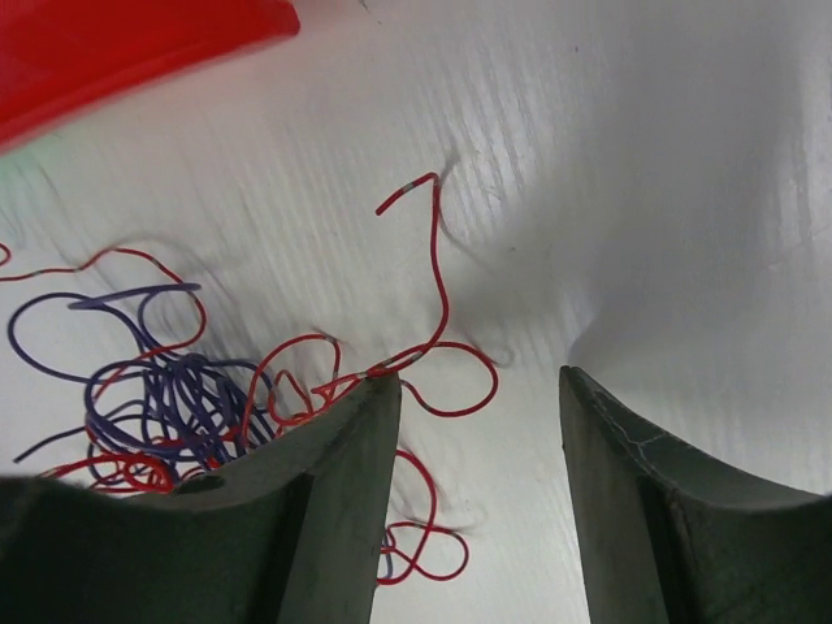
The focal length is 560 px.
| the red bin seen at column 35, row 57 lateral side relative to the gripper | left |
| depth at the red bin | 11.6cm |
